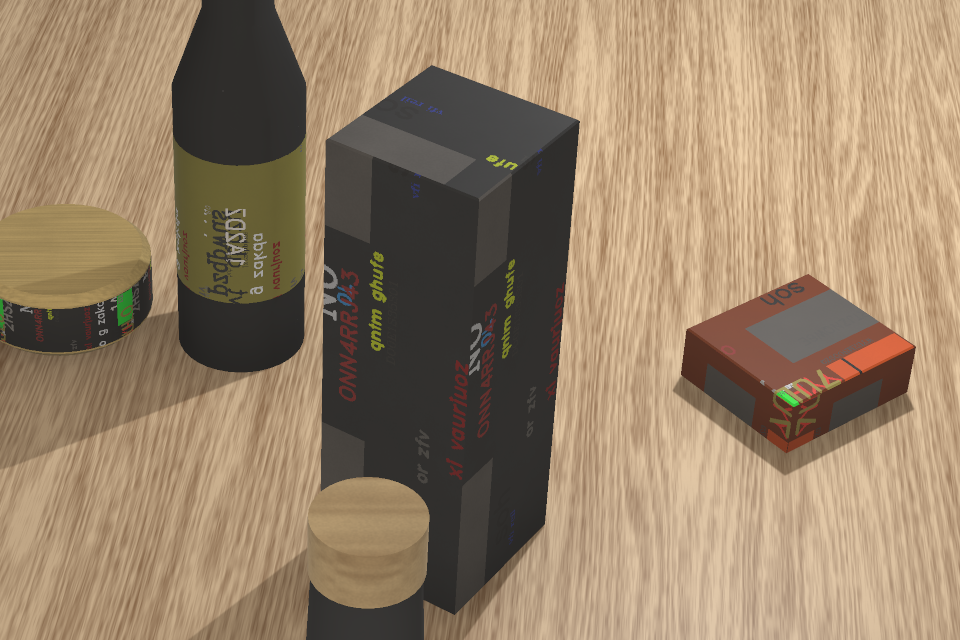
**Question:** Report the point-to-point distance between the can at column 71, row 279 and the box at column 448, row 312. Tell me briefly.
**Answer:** Close to 0.273m.

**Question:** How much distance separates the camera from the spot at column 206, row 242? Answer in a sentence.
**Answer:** I'd say 1.091m.

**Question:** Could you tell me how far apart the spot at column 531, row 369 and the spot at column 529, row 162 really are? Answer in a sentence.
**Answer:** It comes to 0.107m.

